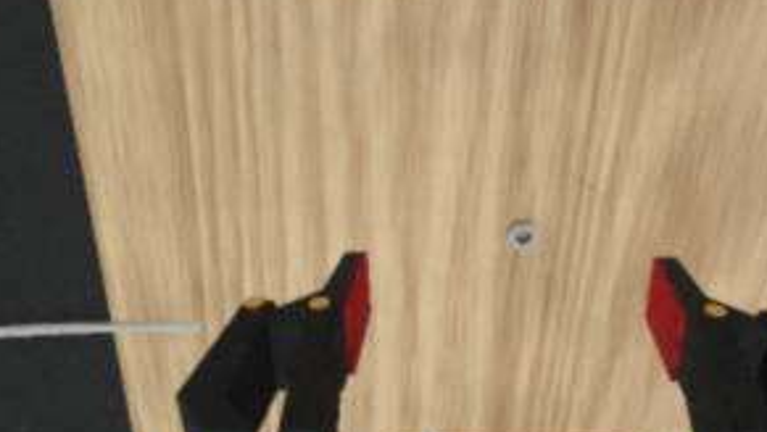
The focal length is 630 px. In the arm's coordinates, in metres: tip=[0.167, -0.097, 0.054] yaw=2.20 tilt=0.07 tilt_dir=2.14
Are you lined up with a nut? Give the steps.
Nut: at (523, 241)
Going straight down, the gripper lands at: (480, 139)
Error right in the image: about 0.022 m
Error up in the image: about -0.050 m
Image right, in the arm's axes = (cos(yaw), sin(yaw)) = (cos(2.20), sin(2.20)) = (-0.589, 0.808)
Image up, in the arm's axes = (-sin(yaw), cos(yaw)) = (-0.808, -0.589)
Move = error right * image right + error up * image up = 0.022 * (-0.589, 0.808) + (-0.050) * (-0.808, -0.589) = (0.027, 0.047) m
Target = tip + move = (0.167, -0.097) + (0.027, 0.047) = (0.194, -0.050) m
Length of the move = sqrt(0.027^2 + 0.047^2) = 0.054 m
Lined up (within 0.02 m)? 0.054 >= 0.02, so no
